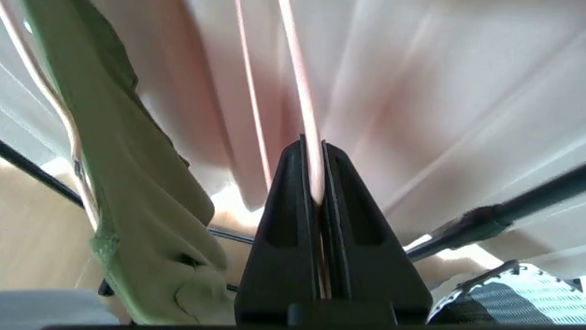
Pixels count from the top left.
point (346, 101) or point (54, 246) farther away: point (54, 246)
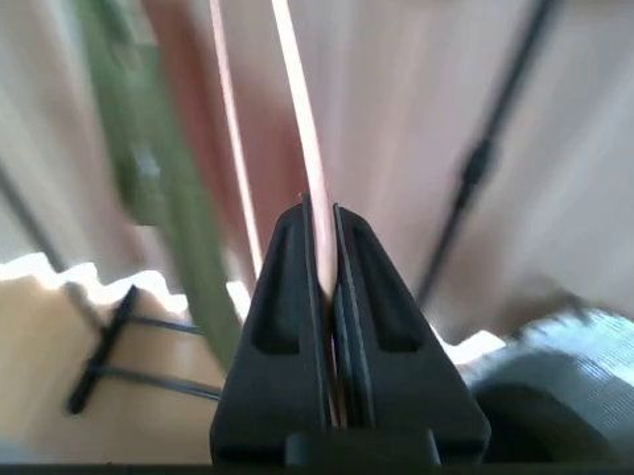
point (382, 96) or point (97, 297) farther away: point (97, 297)
